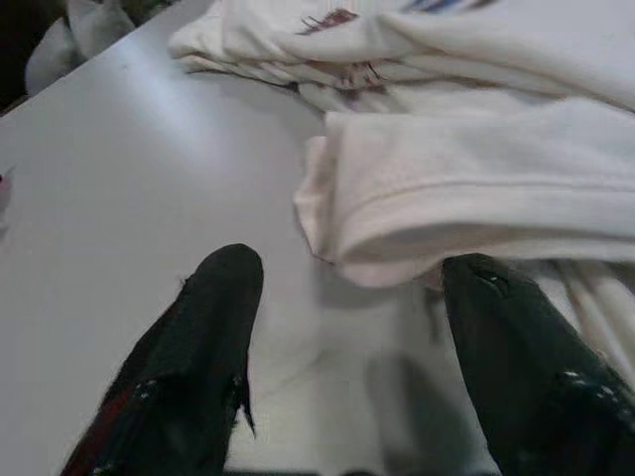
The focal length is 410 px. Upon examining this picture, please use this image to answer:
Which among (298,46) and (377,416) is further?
(298,46)

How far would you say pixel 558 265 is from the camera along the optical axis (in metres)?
0.112

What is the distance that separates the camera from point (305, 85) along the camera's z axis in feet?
0.754

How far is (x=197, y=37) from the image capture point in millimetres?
306

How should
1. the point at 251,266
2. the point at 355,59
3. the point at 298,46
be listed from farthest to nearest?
the point at 298,46, the point at 355,59, the point at 251,266

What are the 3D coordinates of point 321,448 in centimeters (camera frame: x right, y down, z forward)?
(0.0, 5.8, 11.0)

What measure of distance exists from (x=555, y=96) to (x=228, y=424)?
0.113 metres

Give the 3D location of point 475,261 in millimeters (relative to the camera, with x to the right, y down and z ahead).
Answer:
(35, 5, 90)

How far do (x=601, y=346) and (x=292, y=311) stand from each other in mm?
88

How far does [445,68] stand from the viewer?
0.443 feet

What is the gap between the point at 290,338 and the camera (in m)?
0.133

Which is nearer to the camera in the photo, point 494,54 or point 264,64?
point 494,54

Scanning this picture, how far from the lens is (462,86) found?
133 mm

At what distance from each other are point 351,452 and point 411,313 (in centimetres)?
4.3

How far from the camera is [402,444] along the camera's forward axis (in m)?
0.104

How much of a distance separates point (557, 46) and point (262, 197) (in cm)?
12.3

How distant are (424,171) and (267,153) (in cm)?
12.4

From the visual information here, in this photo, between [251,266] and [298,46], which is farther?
[298,46]

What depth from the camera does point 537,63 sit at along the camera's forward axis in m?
0.106

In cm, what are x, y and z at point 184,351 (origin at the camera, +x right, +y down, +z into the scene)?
(-2.2, 1.8, 6.4)

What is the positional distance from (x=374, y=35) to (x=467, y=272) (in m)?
0.115

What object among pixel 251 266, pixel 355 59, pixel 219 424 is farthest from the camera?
pixel 355 59

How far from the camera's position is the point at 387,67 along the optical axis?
0.162 metres
